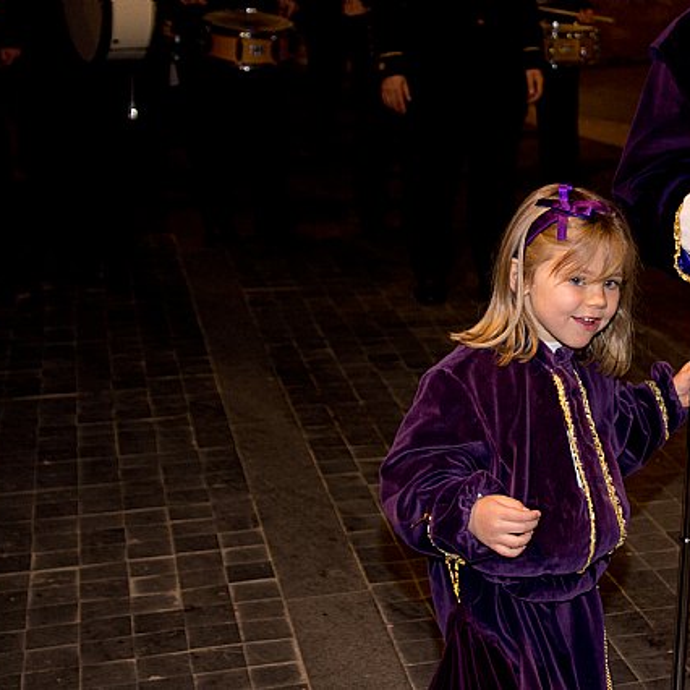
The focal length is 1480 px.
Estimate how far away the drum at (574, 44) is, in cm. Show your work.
Edge pixels: (543, 43), (598, 43)
Physical size ≈ 34.0 cm
Size in pixels = 598 − 543 = 55 px
Distance from the camera = focal length × physical size ÷ size in pixels = 1480 × 34.0 ÷ 55 = 914.9 cm
